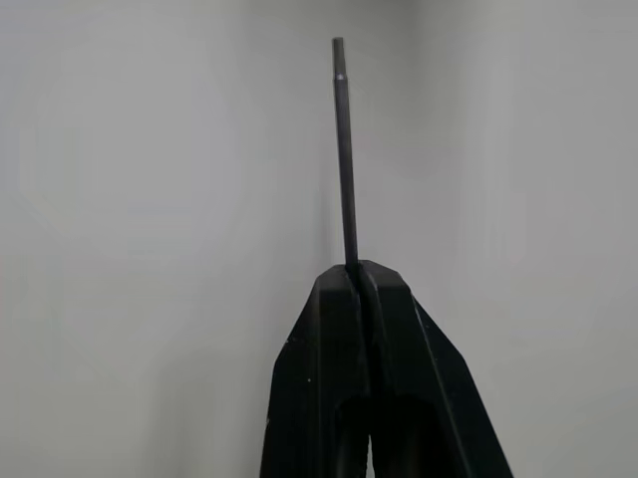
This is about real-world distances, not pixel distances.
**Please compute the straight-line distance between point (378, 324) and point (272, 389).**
About 2.1cm.

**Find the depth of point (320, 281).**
About 8.4cm.

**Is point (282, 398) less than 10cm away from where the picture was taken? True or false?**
True.

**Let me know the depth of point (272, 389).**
About 6.2cm.

